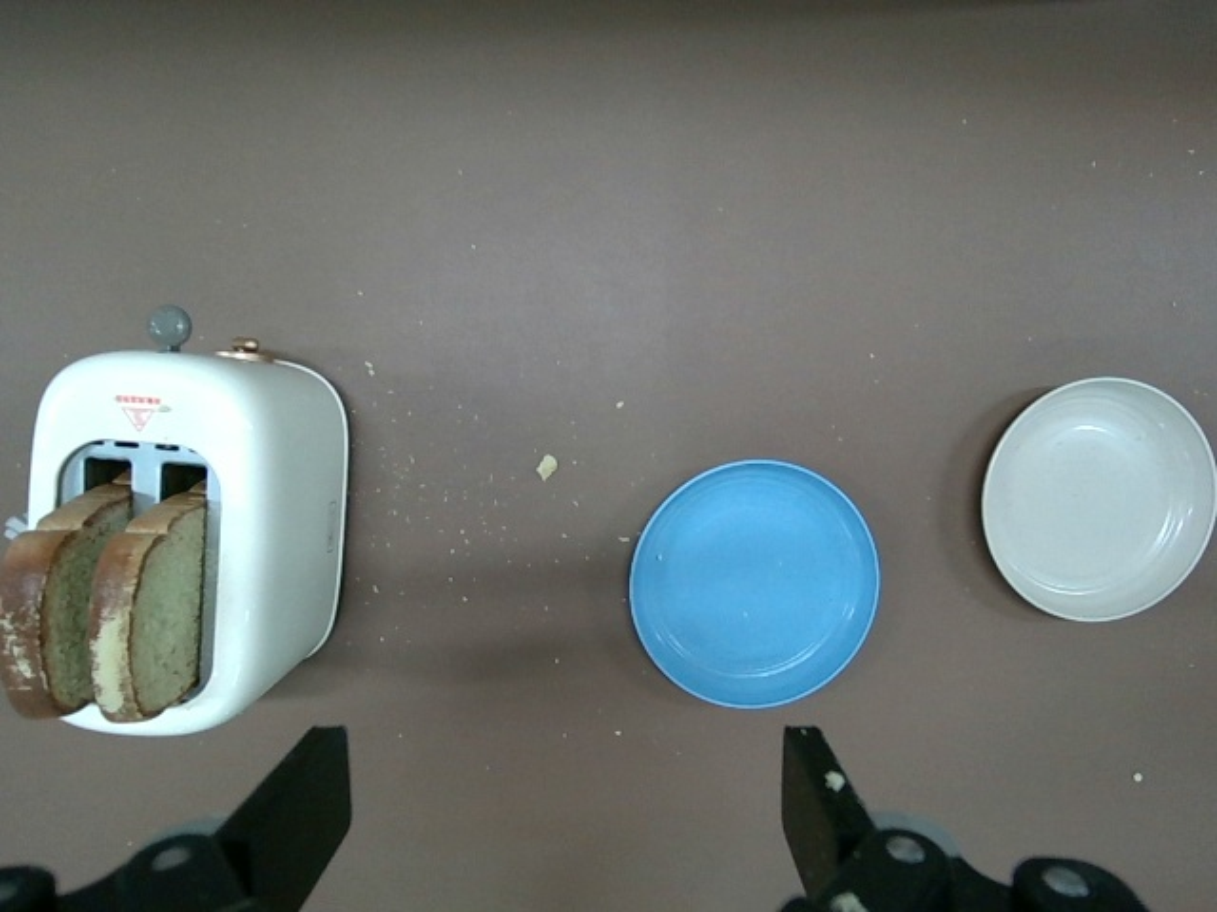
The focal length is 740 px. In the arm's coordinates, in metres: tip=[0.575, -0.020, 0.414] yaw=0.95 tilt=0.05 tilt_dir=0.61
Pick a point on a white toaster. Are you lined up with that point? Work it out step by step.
White toaster: pixel (274, 504)
Spot straight below the gripper: (578, 488)
Error right in the image ≈ -0.178 m
Error up in the image ≈ 0.014 m (as if seen from straight overhead; perspective puts the point's pixel below the landing spot)
Image right, in the arm's axes = (cos(yaw), sin(yaw)) = (cos(0.95), sin(0.95)) = (0.582, 0.813)
Image up, in the arm's axes = (-sin(yaw), cos(yaw)) = (-0.813, 0.582)
Move = error right × image right + error up × image up = -0.178 × (0.582, 0.813) + 0.014 × (-0.813, 0.582) = (-0.115, -0.137) m
Target = tip + move = (0.575, -0.020) + (-0.115, -0.137) = (0.460, -0.157) m
Distance to move = √((-0.115)² + (-0.137)²) = 0.179 m
Lined up (within 0.02 m)? 0.179 ≥ 0.02, so no
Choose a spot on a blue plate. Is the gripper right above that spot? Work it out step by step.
Blue plate: pixel (753, 584)
Spot straight below the gripper: (578, 488)
Error right in the image ≈ 0.139 m
Error up in the image ≈ -0.081 m
Image right, in the arm's axes = (cos(yaw), sin(yaw)) = (cos(0.95), sin(0.95)) = (0.582, 0.813)
Image up, in the arm's axes = (-sin(yaw), cos(yaw)) = (-0.813, 0.582)
Move = error right × image right + error up × image up = 0.139 × (0.582, 0.813) + (-0.081) × (-0.813, 0.582) = (0.147, 0.066) m
Target = tip + move = (0.575, -0.020) + (0.147, 0.066) = (0.722, 0.046) m
Distance to move = √(0.147² + 0.066²) = 0.161 m
Lined up (within 0.02 m)? 0.161 ≥ 0.02, so no
